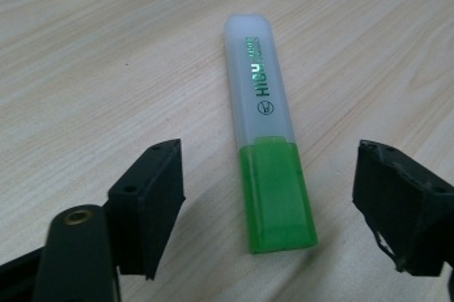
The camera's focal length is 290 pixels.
the green highlighter breadth: 2.3 centimeters
camera depth of the green highlighter: 10.1 centimeters
